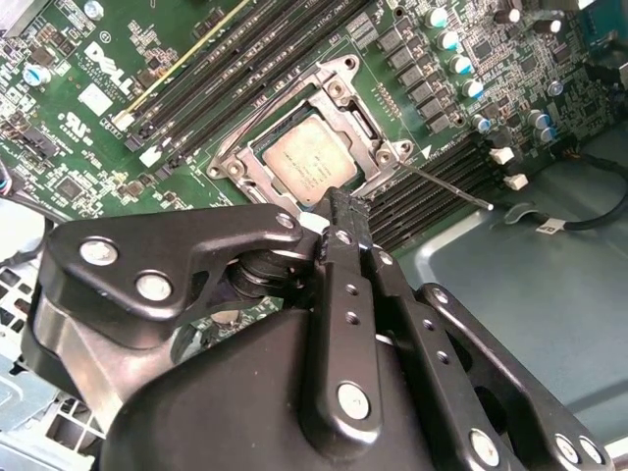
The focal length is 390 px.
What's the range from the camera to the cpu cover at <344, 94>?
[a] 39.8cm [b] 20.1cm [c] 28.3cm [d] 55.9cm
b

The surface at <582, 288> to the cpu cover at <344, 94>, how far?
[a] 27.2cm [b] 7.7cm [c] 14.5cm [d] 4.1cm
c

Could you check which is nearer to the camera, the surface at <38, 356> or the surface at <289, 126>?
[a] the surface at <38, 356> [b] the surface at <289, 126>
a

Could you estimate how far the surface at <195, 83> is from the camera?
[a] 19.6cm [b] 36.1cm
a

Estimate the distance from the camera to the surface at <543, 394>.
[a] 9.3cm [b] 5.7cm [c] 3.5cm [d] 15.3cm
a

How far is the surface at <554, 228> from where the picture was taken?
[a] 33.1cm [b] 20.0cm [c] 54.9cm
b

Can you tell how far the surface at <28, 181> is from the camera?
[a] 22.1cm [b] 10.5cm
a

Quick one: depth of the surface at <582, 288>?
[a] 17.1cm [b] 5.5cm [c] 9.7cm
a

